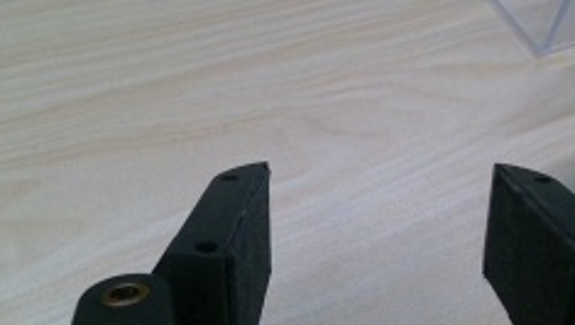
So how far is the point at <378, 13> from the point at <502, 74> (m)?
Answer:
About 0.059 m, straight-line.
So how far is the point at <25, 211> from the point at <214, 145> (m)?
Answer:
About 0.063 m, straight-line.
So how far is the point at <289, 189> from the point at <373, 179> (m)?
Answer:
About 0.028 m, straight-line.
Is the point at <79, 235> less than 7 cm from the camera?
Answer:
No.
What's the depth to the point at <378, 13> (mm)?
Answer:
227 mm from the camera.
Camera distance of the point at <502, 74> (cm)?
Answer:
Somewhere near 20.4 cm.
